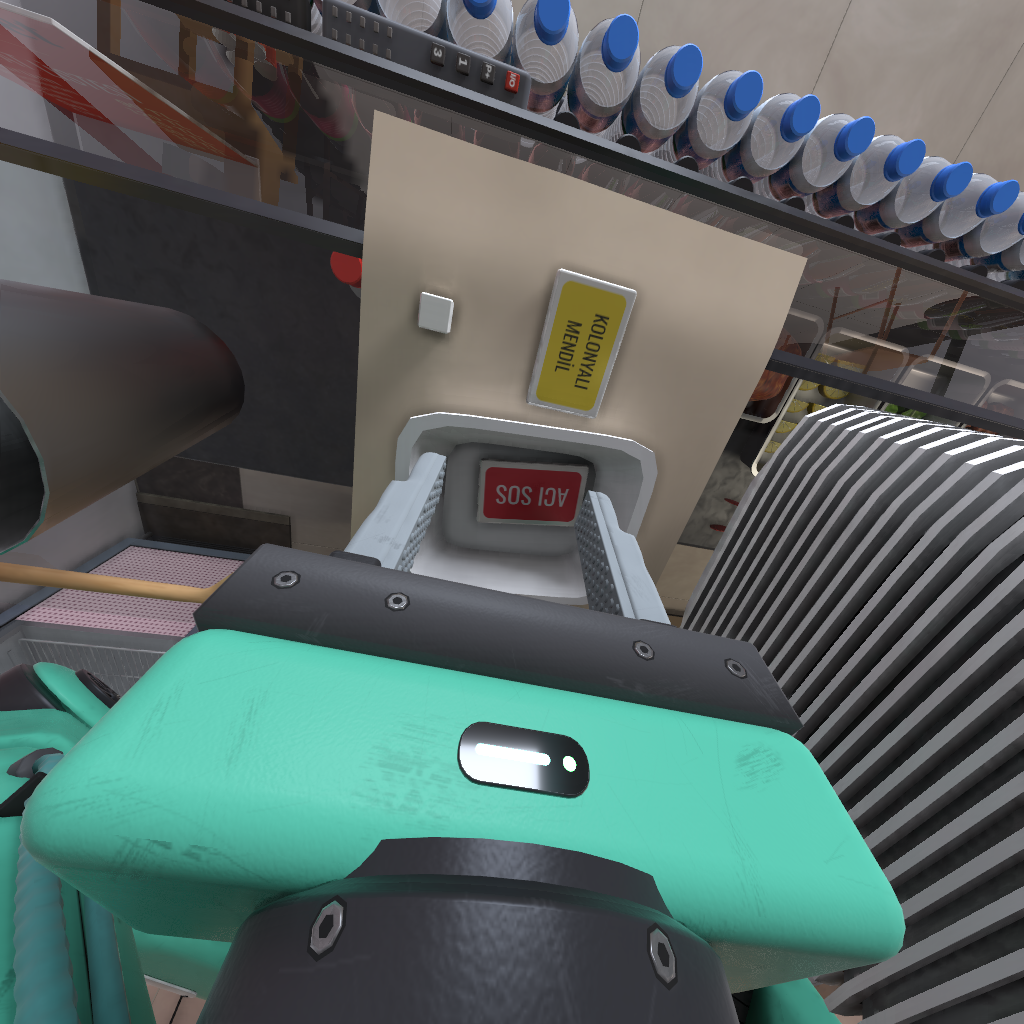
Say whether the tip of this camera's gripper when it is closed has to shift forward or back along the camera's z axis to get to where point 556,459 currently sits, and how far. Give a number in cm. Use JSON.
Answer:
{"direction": "forward", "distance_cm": 7.0}

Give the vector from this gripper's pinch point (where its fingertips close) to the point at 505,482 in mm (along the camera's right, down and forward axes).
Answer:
(-5, -10, 69)

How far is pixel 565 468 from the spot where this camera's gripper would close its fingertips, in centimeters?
7.8

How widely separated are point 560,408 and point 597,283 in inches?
2.59

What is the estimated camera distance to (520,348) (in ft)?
0.681

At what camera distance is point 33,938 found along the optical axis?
6.7cm

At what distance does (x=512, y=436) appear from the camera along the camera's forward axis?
0.203 metres

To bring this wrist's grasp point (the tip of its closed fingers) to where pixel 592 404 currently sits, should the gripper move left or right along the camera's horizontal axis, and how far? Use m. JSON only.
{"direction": "right", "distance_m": 0.048}

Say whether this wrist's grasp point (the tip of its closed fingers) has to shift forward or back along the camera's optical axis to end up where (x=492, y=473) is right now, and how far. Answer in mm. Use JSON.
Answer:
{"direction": "forward", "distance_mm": 66}

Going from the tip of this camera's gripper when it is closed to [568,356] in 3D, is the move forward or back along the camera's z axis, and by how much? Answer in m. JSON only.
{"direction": "forward", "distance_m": 0.042}

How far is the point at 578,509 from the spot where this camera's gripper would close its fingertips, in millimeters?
93

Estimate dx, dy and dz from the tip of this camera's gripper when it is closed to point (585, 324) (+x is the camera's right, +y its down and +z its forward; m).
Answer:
(0.040, -0.093, 0.035)

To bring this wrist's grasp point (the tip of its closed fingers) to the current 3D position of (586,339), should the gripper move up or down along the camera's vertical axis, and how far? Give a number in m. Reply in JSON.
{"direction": "up", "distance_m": 0.087}

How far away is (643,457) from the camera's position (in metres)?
0.209

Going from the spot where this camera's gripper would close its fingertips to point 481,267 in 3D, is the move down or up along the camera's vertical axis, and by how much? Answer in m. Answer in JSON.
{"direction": "up", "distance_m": 0.117}

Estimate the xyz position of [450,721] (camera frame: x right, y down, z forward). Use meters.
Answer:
(-0.009, 0.031, 0.054)

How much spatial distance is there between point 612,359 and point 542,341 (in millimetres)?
42

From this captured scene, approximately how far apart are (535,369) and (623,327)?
5.3 cm

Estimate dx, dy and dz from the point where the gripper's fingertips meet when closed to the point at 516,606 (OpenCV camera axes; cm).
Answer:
(0.0, 2.9, -8.8)

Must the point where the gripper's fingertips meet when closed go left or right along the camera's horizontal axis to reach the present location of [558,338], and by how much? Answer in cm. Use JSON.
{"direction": "right", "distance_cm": 2.5}
